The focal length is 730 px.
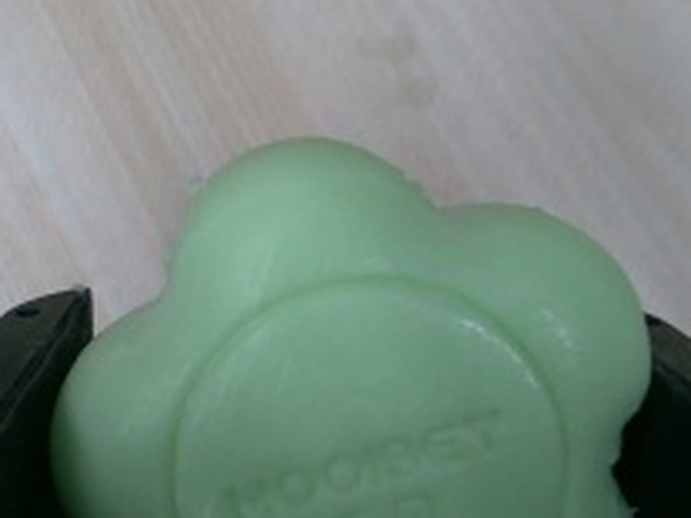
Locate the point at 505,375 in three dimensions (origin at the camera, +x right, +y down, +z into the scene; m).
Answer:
(0.015, 0.011, 0.070)

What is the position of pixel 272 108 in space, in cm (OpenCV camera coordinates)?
(-1.6, -3.2, 15.5)

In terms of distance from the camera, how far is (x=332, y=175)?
0.071 meters

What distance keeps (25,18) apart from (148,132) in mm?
37

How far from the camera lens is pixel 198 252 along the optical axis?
0.230 feet

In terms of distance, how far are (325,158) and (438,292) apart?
1.7 centimetres

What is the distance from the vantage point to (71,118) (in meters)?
0.152

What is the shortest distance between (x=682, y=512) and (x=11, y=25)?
0.496 feet

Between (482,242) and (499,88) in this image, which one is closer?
(482,242)

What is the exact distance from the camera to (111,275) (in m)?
0.150

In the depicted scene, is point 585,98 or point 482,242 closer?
point 482,242

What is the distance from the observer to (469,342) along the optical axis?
69mm

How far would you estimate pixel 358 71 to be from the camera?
157 millimetres

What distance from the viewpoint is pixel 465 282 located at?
2.77 inches

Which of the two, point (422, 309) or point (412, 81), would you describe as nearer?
point (422, 309)

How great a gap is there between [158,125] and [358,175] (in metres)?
0.093

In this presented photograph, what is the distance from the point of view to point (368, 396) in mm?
67

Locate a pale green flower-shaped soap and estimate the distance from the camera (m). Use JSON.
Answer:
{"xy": [355, 436], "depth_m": 0.067}
